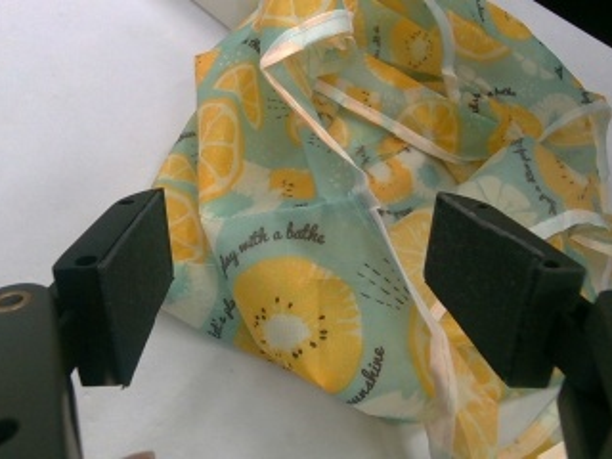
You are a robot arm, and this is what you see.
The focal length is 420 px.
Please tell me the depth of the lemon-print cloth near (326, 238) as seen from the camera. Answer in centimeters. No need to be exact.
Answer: about 14 centimeters
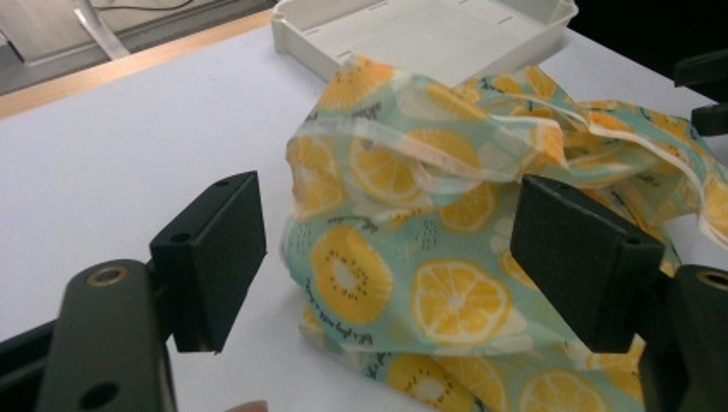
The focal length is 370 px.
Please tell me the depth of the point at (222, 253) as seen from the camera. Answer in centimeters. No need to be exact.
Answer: about 8 centimeters
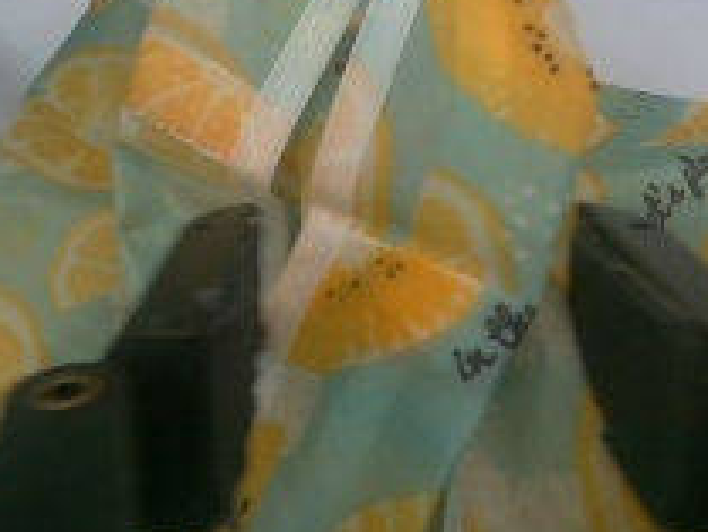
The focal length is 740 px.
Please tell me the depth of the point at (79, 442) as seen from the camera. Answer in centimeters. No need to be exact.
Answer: about 6 centimeters
